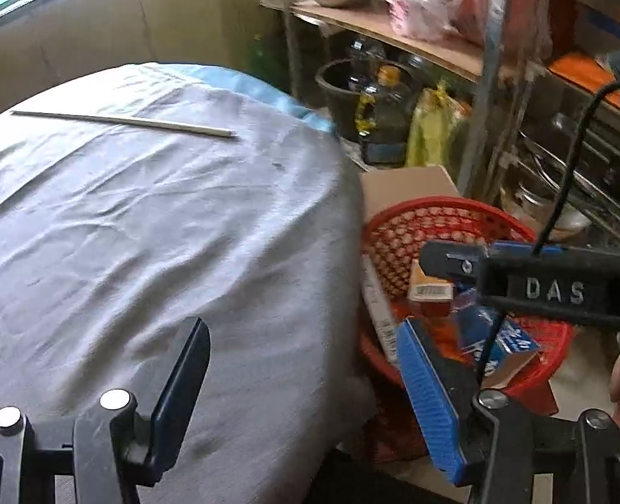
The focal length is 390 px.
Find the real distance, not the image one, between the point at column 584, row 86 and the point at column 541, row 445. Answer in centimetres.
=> It's about 58.7 cm.
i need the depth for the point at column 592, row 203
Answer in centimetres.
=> 52.8 cm or so.
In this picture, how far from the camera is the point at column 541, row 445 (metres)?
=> 0.065 m.
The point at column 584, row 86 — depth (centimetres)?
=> Depth: 42.6 cm.
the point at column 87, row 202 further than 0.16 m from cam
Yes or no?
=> yes
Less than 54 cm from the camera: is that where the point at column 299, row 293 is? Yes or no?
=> yes
